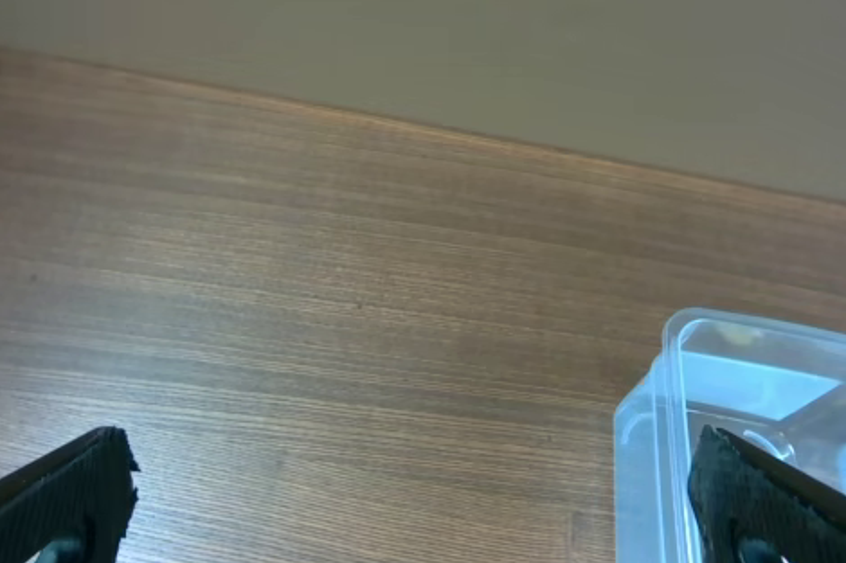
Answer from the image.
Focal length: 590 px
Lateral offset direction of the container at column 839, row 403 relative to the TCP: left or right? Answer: right
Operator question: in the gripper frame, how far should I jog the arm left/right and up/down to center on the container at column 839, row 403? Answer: 23.6 cm to the right; 14.6 cm down
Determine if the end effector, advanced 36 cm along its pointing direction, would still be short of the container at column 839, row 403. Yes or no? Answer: no
